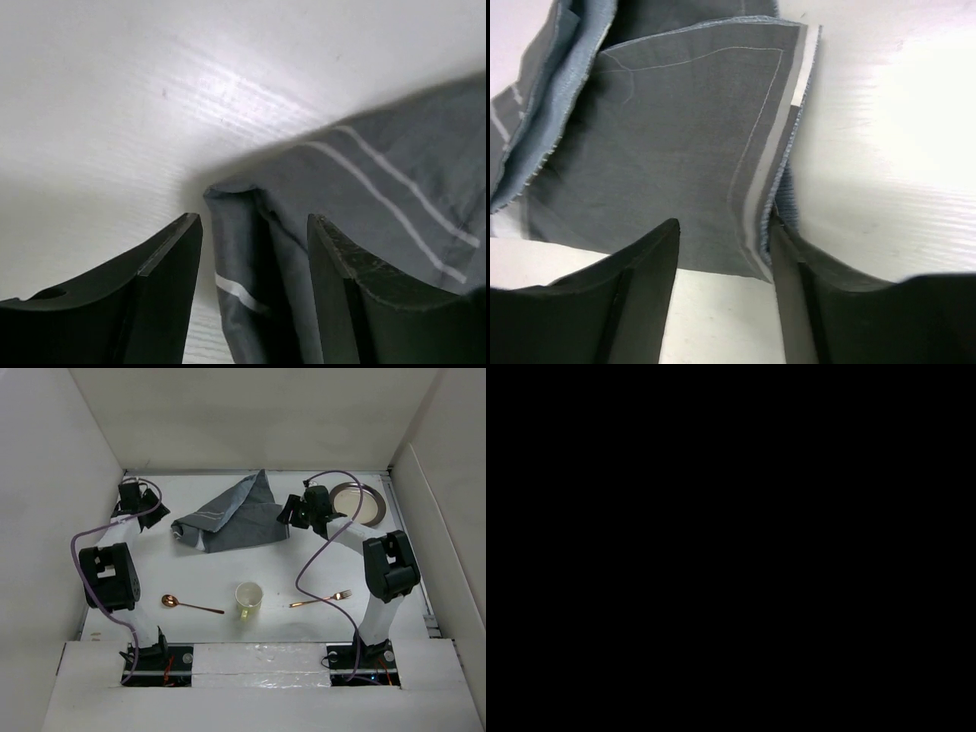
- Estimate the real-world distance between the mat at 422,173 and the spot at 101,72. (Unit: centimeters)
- About 21.6cm, straight-line.
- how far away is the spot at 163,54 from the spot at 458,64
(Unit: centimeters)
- They're about 24.5cm apart.
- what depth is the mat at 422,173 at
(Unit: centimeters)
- About 26.6cm from the camera.
